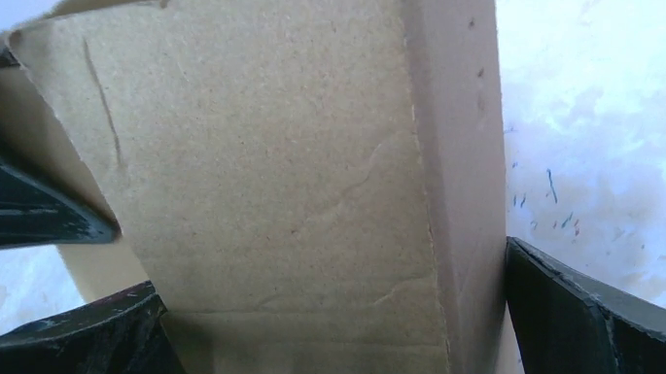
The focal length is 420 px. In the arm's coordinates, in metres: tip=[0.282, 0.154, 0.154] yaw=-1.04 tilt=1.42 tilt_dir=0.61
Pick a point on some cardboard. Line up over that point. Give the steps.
Cardboard: pixel (268, 108)
Going straight down, the gripper lands at: (374, 247)
Gap right in the picture ≈ 0.027 m (measured parallel to the ground, though from here the point appears left of the landing spot)
Gap up in the picture ≈ -0.013 m (measured parallel to the ground, though from here the point appears above the landing spot)
Picture right, in the arm's axes = (cos(yaw), sin(yaw)) = (cos(-1.04), sin(-1.04)) = (0.506, -0.862)
Picture up, in the arm's axes = (-sin(yaw), cos(yaw)) = (0.862, 0.506)
Move = gap right × picture right + gap up × picture up = 0.027 × (0.506, -0.862) + (-0.013) × (0.862, 0.506) = (0.002, -0.030) m
New position = tip + move = (0.282, 0.154) + (0.002, -0.030) = (0.284, 0.124) m
Length of the move = √(0.002² + (-0.030)²) = 0.030 m
Lined up before the move (within 0.02 m)? 0.030 ≥ 0.02, so no
